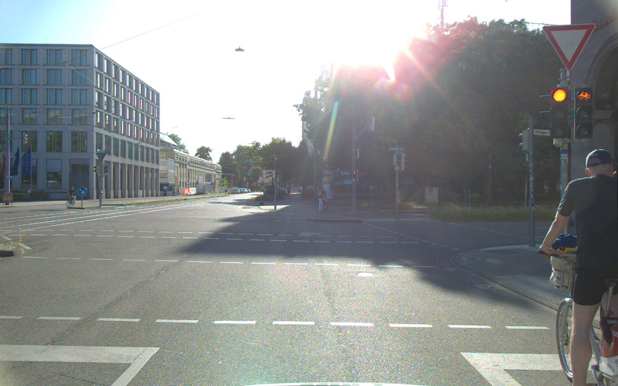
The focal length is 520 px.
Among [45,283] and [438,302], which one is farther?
[45,283]

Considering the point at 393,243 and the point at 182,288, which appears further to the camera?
the point at 393,243

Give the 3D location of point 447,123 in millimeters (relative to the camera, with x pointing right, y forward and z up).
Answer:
(10879, 42326, 5148)

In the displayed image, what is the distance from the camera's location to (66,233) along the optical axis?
57.0 ft

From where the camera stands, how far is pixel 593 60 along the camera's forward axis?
13.6 metres

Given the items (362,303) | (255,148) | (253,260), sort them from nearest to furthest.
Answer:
(362,303)
(253,260)
(255,148)

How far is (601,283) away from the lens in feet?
11.8

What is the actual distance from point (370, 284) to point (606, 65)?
9.04 metres

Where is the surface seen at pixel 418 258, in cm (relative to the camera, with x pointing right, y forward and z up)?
(254, 1266, -159)

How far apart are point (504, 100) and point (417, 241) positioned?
30553mm

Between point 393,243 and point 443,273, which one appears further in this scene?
point 393,243

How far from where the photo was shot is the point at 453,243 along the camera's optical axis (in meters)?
16.1

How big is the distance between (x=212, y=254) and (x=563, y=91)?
8.28 meters

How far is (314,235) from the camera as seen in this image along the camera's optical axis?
1794 centimetres

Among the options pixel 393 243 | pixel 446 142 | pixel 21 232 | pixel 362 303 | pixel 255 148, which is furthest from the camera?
pixel 255 148

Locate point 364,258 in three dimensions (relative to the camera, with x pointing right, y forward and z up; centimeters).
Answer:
(120, 1244, -156)

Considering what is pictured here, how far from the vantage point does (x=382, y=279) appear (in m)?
9.49

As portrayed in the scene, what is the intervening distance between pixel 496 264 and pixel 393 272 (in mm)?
2524

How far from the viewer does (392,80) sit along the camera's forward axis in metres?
45.7

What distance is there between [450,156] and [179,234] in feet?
101

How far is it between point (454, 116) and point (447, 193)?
32771 mm

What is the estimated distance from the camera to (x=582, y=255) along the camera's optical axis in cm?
379

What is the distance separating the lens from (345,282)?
917 centimetres
